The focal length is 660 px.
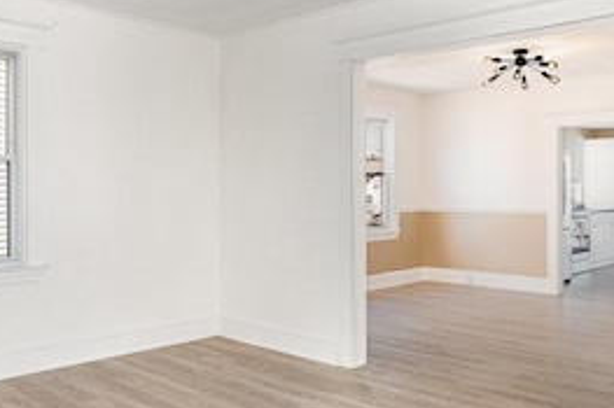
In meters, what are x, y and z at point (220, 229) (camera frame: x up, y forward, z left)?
(-0.22, 5.87, 0.78)

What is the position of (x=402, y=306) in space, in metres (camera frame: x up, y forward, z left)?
(-1.14, 7.43, -1.06)

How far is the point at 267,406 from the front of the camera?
3992 mm

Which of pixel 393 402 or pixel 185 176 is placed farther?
pixel 185 176

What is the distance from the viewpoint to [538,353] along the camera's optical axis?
535 centimetres

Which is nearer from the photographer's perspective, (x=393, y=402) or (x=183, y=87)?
(x=393, y=402)

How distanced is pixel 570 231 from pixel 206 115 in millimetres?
6082

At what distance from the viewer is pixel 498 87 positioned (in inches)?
342

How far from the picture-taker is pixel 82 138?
4892 mm

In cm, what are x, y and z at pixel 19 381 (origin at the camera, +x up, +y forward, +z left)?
(-120, 443, 195)

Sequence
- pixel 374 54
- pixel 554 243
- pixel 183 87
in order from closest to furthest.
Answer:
1. pixel 374 54
2. pixel 183 87
3. pixel 554 243

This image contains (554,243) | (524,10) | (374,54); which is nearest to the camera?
(524,10)

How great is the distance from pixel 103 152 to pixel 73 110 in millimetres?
397

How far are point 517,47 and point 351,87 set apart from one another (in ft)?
7.80

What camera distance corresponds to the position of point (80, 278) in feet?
16.1

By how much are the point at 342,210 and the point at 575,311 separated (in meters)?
3.60

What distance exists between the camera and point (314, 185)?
509 centimetres

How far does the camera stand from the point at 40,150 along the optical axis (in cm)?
464

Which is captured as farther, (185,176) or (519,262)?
(519,262)

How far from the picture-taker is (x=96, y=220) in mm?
4996

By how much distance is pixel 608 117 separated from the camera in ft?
25.5

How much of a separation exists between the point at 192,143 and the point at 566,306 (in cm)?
456

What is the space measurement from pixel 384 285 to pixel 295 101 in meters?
4.17
